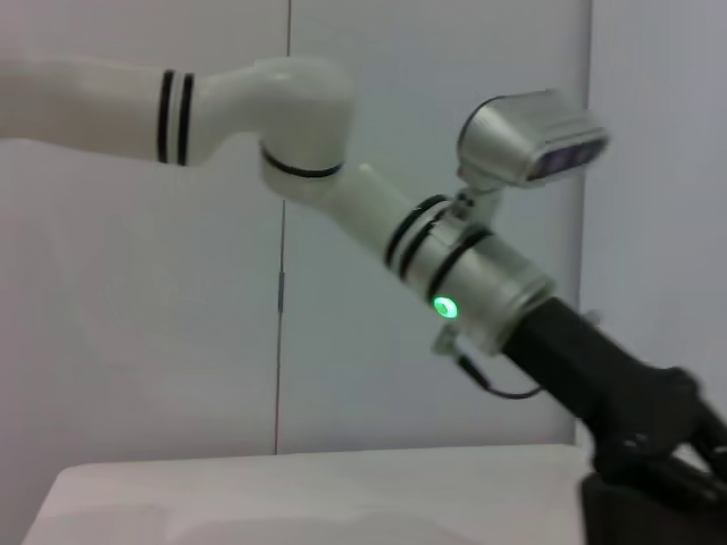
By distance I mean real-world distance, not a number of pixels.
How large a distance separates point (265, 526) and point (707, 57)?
58.1 centimetres

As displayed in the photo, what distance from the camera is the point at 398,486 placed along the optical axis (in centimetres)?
68.5

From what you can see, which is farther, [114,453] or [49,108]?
[114,453]

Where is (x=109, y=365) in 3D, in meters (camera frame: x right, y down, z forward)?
(-0.267, 0.093, 0.709)

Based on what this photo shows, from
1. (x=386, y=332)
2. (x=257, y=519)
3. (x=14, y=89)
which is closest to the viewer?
(x=14, y=89)

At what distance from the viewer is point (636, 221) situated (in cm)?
74.0

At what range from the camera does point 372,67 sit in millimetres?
752

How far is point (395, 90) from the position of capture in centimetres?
76.1

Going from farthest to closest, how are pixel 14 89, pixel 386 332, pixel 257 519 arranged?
1. pixel 386 332
2. pixel 257 519
3. pixel 14 89

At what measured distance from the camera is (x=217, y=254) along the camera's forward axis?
0.725 metres

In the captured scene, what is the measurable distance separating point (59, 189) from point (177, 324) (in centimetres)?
17.6

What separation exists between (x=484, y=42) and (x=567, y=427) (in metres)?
0.472

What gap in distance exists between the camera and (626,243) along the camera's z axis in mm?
757

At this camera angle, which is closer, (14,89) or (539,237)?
(14,89)

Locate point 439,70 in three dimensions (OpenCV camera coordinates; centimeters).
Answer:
(7.6, -22.7, 77.2)

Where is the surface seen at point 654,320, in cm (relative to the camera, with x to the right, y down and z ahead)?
(29.3, 4.8, 71.6)

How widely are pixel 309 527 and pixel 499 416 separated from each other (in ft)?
1.075

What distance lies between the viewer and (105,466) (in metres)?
0.697

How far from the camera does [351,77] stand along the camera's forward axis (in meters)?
0.747

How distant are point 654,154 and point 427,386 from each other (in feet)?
1.156

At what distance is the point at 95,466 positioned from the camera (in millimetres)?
696

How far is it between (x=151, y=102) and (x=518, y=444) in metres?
0.628
